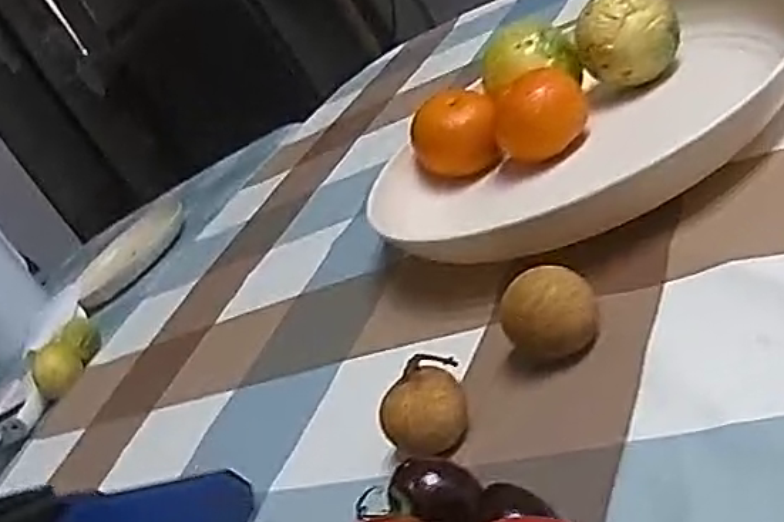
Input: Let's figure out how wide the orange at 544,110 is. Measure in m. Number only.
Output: 0.041
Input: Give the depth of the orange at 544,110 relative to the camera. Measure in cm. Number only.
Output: 35.7
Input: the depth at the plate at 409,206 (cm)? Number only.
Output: 38.2
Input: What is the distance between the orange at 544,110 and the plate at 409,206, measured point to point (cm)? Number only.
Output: 7.4
